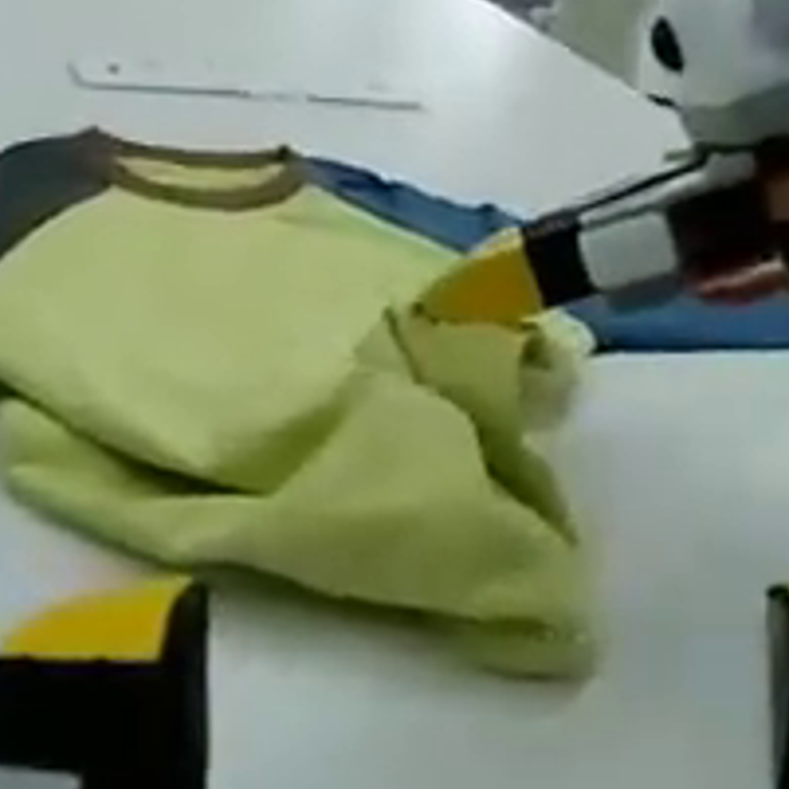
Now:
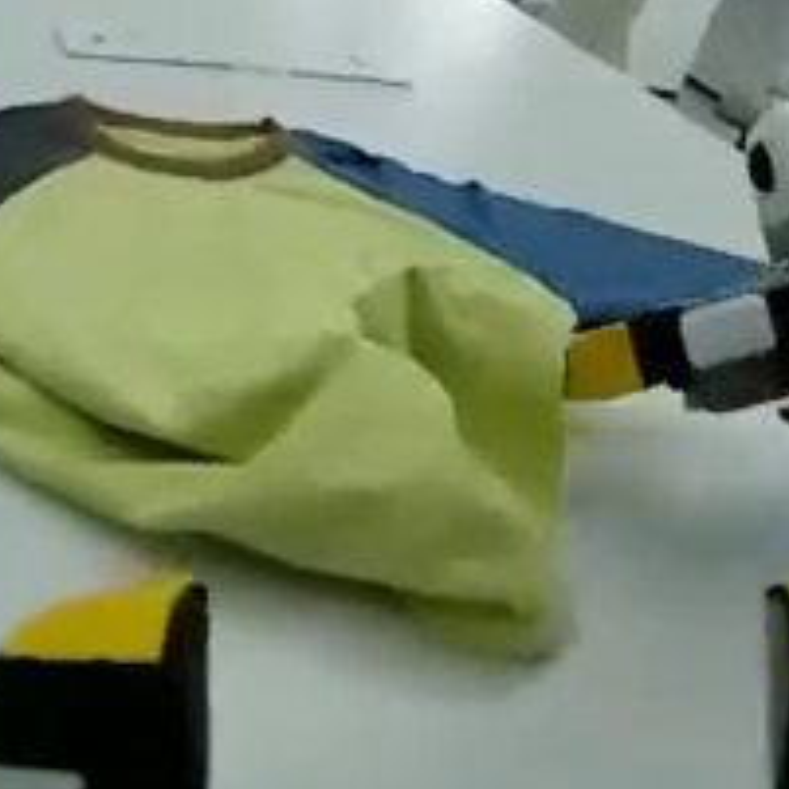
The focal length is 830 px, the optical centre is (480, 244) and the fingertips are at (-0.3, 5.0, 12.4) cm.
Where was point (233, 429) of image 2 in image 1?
[261, 463]
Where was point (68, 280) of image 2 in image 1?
[93, 317]
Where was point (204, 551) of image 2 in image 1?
[234, 580]
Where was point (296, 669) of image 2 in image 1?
[325, 692]
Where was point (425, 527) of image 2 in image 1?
[452, 552]
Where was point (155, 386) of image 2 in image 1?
[184, 424]
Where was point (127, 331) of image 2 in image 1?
[154, 368]
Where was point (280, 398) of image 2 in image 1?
[307, 432]
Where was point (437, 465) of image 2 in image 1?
[462, 491]
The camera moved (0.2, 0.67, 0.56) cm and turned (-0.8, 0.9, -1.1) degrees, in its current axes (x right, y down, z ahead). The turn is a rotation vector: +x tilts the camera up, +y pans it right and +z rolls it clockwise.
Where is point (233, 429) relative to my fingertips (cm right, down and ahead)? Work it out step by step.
Match in image 1: (261, 463)
Lens distortion: too large to triangulate
Depth by eye ≈ 24.0 cm
Right of the camera ≈ -7.5 cm
Down from the camera ≈ 5.6 cm
From the fingertips = (right, down, depth) - fingertips = (-7.5, 5.6, 24.0) - (-0.3, 5.0, 12.4) = (-7.2, 0.6, 11.6) cm
If I closed now, would that point be between the fingertips? no
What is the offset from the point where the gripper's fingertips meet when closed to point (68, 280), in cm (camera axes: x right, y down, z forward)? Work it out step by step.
Match in image 1: (93, 317)
Lens distortion: too large to triangulate
Depth by eye ≈ 29.4 cm
Right of the camera ≈ -16.0 cm
Down from the camera ≈ 1.4 cm
From the fingertips = (right, down, depth) - fingertips = (-16.0, 1.4, 29.4) - (-0.3, 5.0, 12.4) = (-15.7, -3.6, 17.0) cm
If I closed now, would that point be between the fingertips? no
